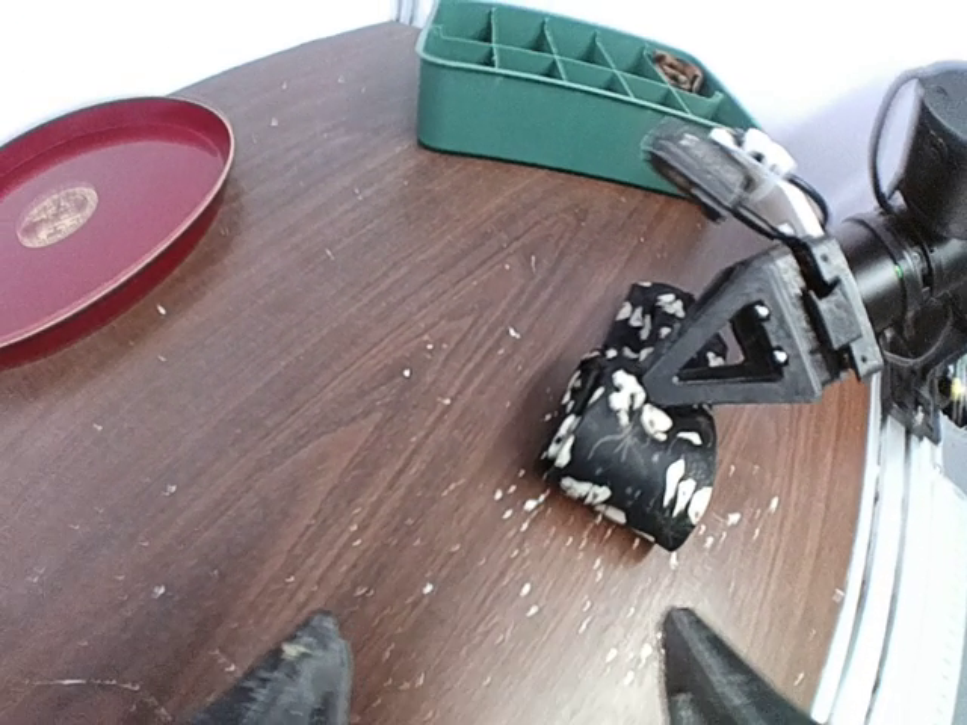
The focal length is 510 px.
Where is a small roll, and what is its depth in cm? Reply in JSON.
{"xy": [636, 459], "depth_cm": 20.2}
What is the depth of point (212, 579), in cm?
17.8
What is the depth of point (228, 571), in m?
0.182
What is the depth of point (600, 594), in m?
0.209
